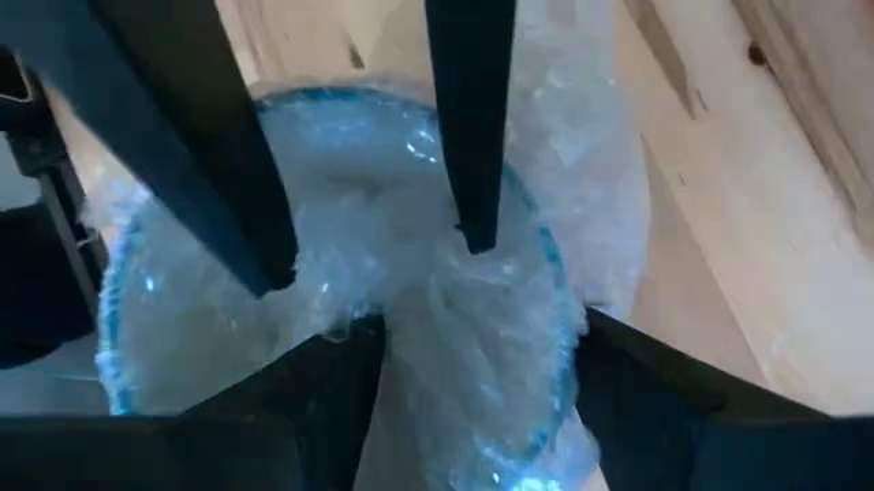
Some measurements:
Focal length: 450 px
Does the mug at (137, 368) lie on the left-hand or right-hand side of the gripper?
left
